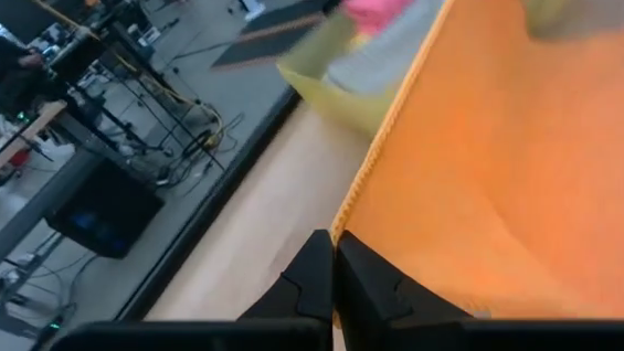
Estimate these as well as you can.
Camera-to-point at column 3, row 158 range? I need it in cm. A rough figure will do. Don't use digits.
Answer:
one hundred eighty-nine centimetres
I need to know: is the point at column 130, row 54 nearer the camera than the point at column 261, row 54 is? Answer yes or no.
Answer:
yes
Which of the point at column 256, row 188 and the point at column 88, row 130 is at the front, depth-wise?
Answer:
the point at column 256, row 188
So how far away from us is the point at column 197, row 61 in this picture? I need it in cm. A rough figure will do. Don't use digits.
Answer:
four hundred five centimetres
Camera-to-point at column 182, row 92 range? I need it in cm. A rough figure will do. Don't use digits.
Answer:
three hundred forty-five centimetres
